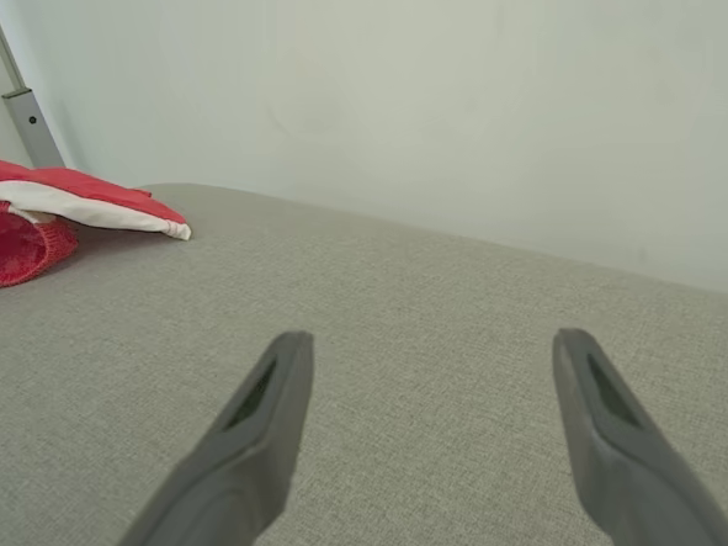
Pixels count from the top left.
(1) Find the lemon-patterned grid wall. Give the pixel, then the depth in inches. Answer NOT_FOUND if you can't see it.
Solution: NOT_FOUND
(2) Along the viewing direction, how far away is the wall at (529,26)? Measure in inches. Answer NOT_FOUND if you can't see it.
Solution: approximately 19.0 inches
